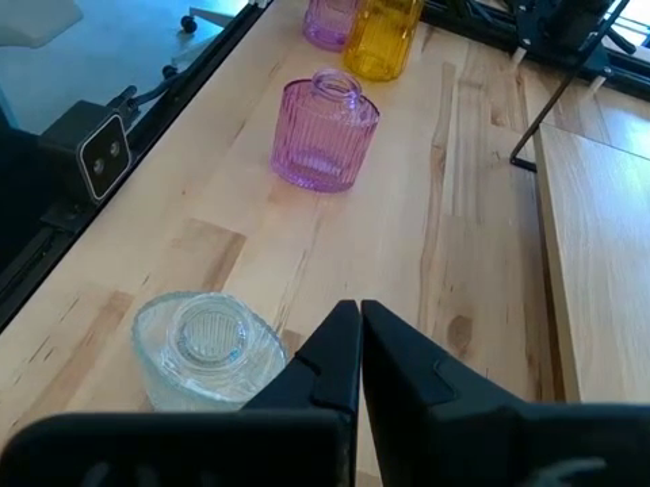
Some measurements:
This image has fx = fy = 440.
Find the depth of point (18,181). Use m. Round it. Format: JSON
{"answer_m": 0.43}
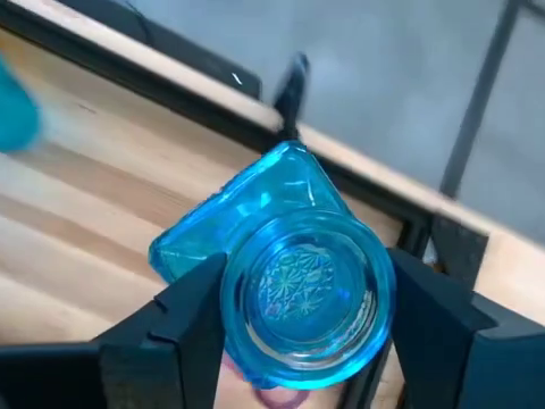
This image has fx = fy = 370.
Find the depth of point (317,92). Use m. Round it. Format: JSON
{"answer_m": 1.31}
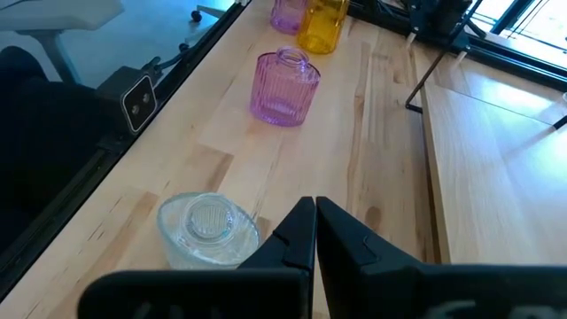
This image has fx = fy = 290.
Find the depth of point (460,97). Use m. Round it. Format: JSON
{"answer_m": 0.39}
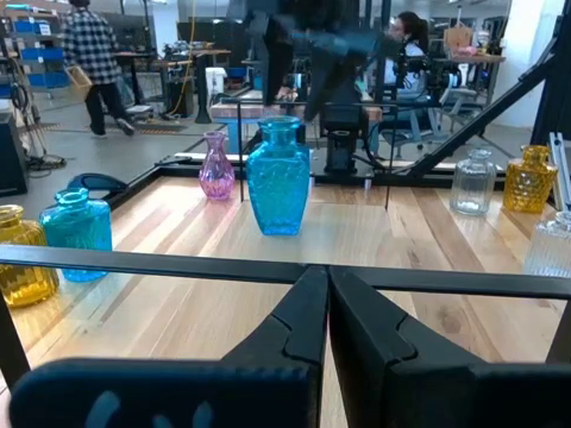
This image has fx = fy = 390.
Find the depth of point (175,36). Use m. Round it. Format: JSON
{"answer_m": 5.02}
